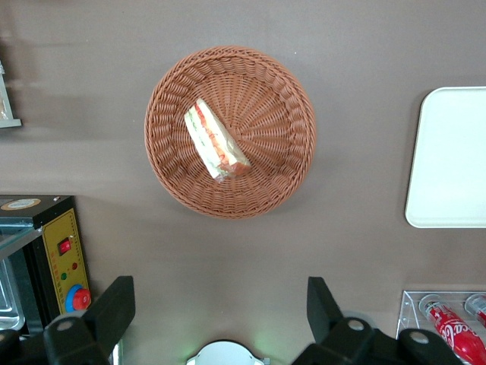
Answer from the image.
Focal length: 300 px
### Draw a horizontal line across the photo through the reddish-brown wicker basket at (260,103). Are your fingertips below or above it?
below

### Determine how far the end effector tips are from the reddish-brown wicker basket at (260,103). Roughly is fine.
~41 centimeters

